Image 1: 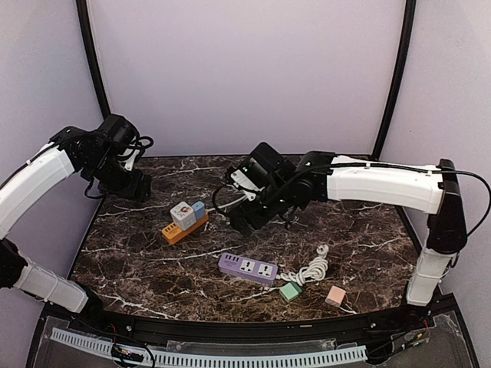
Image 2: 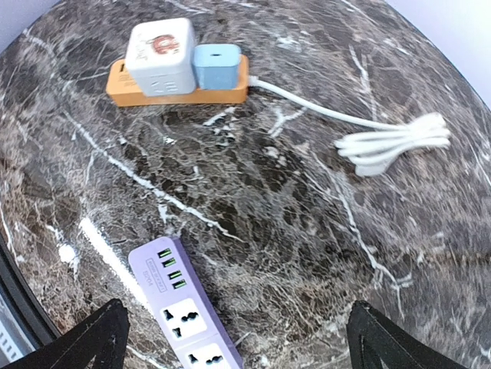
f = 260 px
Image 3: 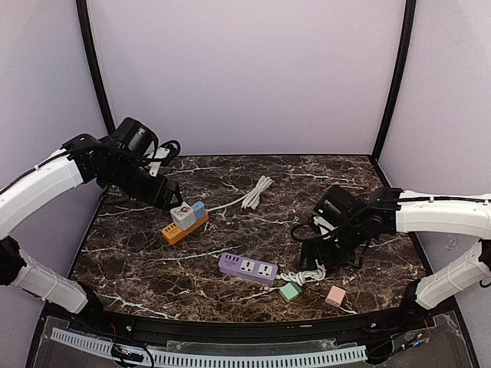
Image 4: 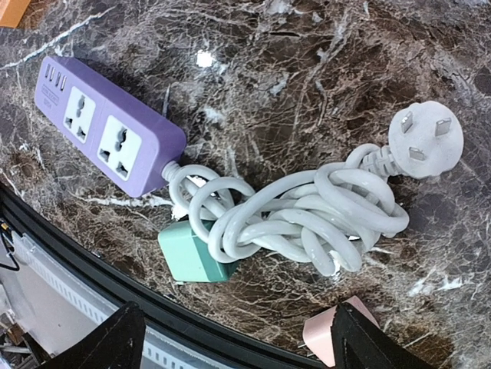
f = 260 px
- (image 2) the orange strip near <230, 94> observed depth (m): 0.27
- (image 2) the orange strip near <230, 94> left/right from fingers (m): left by 0.01
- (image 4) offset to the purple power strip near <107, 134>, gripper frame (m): left by 0.09 / up by 0.05 / forward by 0.10
